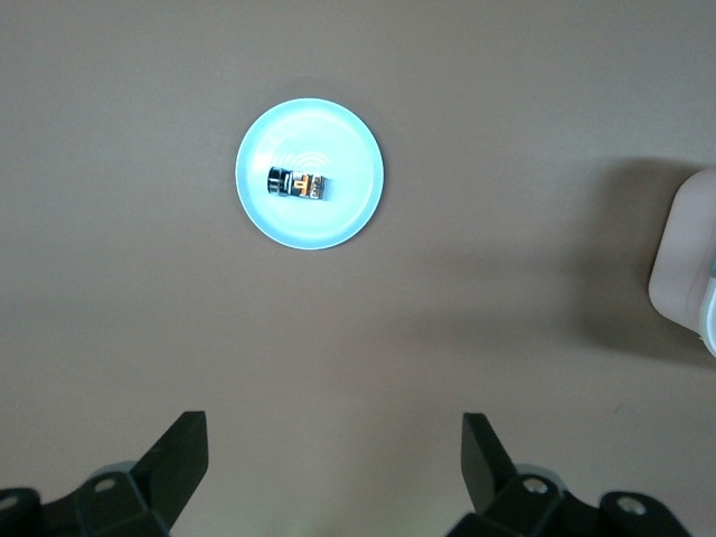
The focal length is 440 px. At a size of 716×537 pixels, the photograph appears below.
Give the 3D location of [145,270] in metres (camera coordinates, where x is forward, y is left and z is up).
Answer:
(0.584, 0.292, 0.004)

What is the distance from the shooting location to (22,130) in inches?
21.92

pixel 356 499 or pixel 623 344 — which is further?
pixel 356 499

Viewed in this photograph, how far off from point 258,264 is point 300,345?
12.3cm

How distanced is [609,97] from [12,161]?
768mm

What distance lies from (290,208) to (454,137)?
0.228 m

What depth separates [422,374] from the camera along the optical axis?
23.53 inches

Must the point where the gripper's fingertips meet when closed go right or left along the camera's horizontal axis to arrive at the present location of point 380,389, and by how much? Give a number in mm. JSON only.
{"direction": "right", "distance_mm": 37}

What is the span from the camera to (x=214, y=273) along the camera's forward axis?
58.2cm

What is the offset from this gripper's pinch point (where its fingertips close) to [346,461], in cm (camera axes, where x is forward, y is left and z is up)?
(45.8, 1.2, -20.9)

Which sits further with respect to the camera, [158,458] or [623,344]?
[623,344]

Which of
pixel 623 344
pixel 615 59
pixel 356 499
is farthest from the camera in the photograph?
pixel 356 499

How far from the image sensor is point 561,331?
583mm

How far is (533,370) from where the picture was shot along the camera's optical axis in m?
0.593

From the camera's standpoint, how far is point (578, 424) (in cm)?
60.4

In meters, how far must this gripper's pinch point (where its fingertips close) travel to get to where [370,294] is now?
0.419

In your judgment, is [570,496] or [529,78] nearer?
[570,496]

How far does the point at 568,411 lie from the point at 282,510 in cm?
43.9

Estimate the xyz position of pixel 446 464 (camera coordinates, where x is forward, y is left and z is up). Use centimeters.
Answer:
(61.9, -12.2, -27.5)

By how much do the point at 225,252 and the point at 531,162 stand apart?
0.414 meters

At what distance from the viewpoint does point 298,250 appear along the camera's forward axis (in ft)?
1.884

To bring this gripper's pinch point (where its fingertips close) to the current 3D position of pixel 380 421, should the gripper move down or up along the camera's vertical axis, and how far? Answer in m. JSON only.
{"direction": "down", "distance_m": 0.146}

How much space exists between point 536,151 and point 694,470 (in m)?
0.505

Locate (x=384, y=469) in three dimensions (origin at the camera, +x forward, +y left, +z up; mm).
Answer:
(623, -33, -283)

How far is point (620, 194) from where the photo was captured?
21.68 inches

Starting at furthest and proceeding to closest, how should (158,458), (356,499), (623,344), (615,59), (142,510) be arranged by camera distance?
(356,499) > (623,344) > (615,59) > (158,458) > (142,510)

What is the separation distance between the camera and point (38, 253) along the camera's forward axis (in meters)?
0.584
